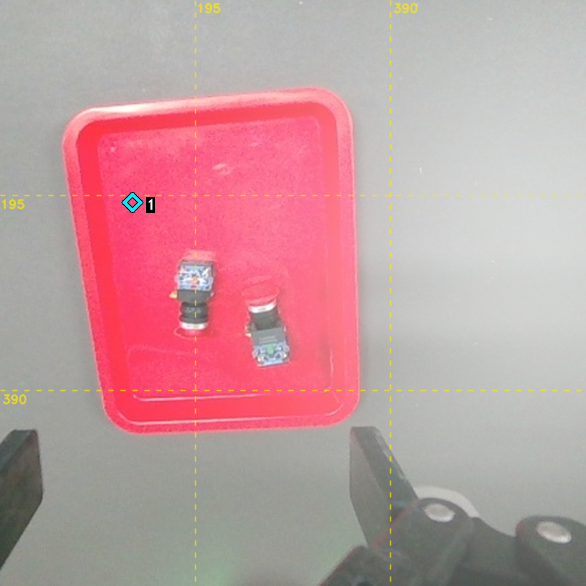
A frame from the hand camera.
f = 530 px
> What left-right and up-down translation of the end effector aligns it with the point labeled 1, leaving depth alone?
88 millimeters left, then 89 millimeters up.
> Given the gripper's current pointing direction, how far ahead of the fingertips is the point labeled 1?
About 372 millimeters.
